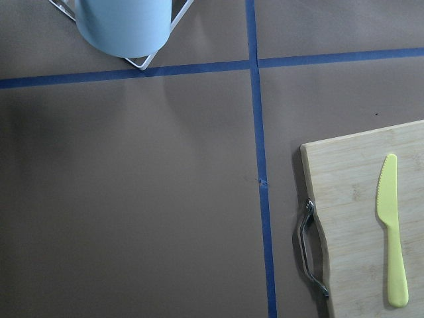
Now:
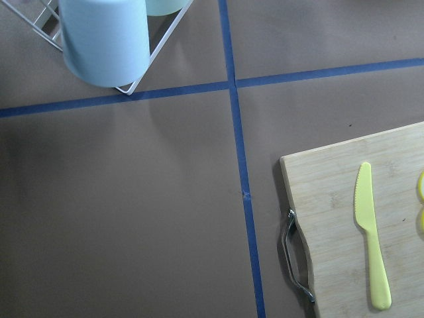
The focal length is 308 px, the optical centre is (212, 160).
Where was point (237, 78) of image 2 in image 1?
[259, 57]
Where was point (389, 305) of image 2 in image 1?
[406, 302]
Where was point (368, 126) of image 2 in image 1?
[395, 115]
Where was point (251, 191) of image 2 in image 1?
[268, 179]
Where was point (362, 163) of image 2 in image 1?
[388, 154]
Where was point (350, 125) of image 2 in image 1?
[376, 114]
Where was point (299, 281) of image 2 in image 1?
[313, 275]
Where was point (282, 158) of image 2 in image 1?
[304, 145]
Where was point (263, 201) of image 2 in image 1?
[280, 190]
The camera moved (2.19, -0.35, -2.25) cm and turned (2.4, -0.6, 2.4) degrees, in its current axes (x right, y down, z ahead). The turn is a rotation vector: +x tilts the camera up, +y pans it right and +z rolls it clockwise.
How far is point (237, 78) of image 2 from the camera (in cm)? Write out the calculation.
In image 1: (259, 57)
Lens distortion: small
Without the rotation = (259, 57) rotated by (-2.4, 0.6, -2.4) degrees = (258, 69)
Disparity in x = 258 - 237 = 21 px
Pixels from centre = 258 - 212 = 46 px
Depth = (focal length * move right - pixels from centre * move ahead) / disparity = (308 * 2.19 - 46 * (-2.25)) / 21 = (674.52 - (-103.5)) / 21 = 778.02 / 21 = 37.0 cm
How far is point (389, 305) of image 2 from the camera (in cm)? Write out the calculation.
In image 1: (406, 302)
Lens distortion: small
Without the rotation = (406, 302) rotated by (-2.4, 0.6, -2.4) degrees = (421, 310)
Disparity in x = 421 - 389 = 32 px
Pixels from centre = 421 - 212 = 209 px
Depth = (focal length * move right - pixels from centre * move ahead) / disparity = (308 * 2.19 - 209 * (-2.25)) / 32 = (674.52 - (-470.25)) / 32 = 1144.77 / 32 = 35.8 cm
